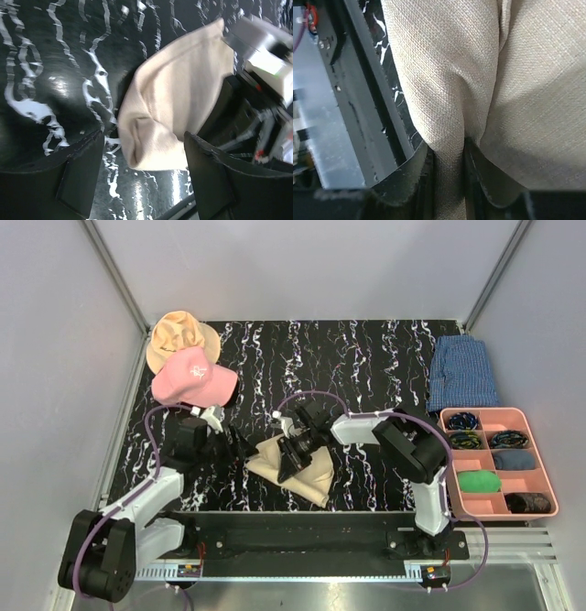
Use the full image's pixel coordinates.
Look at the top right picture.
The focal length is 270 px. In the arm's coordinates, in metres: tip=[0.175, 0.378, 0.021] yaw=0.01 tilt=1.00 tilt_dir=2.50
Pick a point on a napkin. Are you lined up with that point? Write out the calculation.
Napkin: pixel (560, 63)
Where the gripper would land, going straight down: (468, 135)
Gap right in the image ≈ 0.053 m
Gap up in the image ≈ 0.049 m
Image right, in the arm's axes = (cos(yaw), sin(yaw)) = (cos(0.01), sin(0.01)) = (1.000, 0.010)
Image up, in the arm's axes = (-sin(yaw), cos(yaw)) = (-0.010, 1.000)
Move = gap right × image right + gap up × image up = 0.053 × (1.000, 0.010) + 0.049 × (-0.010, 1.000) = (0.053, 0.050) m
Target = tip + move = (0.175, 0.378) + (0.053, 0.050) = (0.228, 0.428) m
Distance to move = √(0.053² + 0.050²) = 0.073 m
Lined up (within 0.02 m)? 0.073 ≥ 0.02, so no
